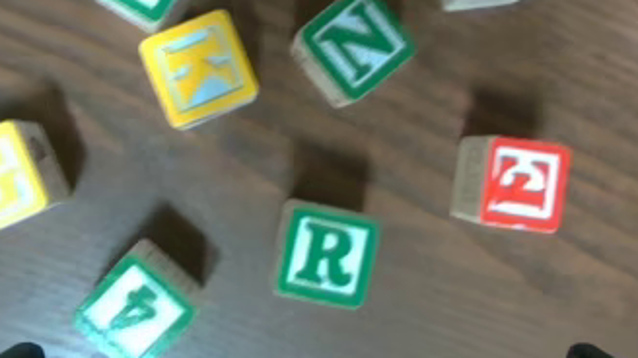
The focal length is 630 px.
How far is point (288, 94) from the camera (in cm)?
23.7
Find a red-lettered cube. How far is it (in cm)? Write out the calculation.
Location: (512, 174)
Edge pixels: (455, 175), (565, 191)
Apparent span = √((565 − 455)² + (191 − 175)²) = 111 px
Actual span ≈ 3.8 cm
Distance = focal length × actual span ÷ apparent span = 630 × 3.8 ÷ 111 = 21.6 cm
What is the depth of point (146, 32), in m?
0.232
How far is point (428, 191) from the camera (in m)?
0.243
